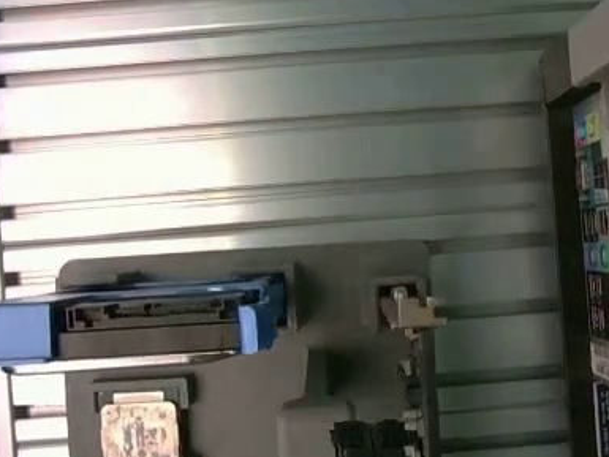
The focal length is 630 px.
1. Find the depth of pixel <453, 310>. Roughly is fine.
14 in
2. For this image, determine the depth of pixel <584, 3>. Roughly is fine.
15 in
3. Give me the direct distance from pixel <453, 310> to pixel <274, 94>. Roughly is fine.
7 in
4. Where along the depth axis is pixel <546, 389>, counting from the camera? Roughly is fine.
14 in
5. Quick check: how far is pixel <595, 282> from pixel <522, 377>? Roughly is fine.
3 in
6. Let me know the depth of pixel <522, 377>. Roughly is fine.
14 in
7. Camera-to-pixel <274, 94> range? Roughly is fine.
15 in
